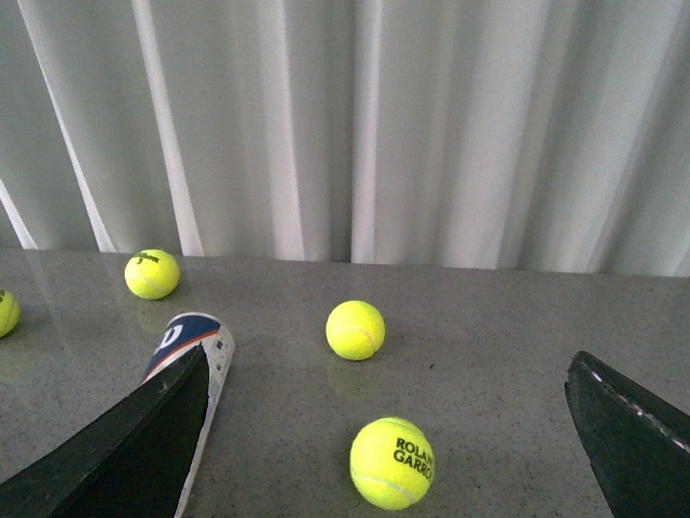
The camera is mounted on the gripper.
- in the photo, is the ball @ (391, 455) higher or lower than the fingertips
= lower
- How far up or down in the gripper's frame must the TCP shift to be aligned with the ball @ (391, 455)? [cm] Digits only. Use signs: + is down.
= 19.4
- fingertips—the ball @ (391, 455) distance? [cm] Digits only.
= 22.7
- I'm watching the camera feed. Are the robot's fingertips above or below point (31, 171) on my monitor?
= below
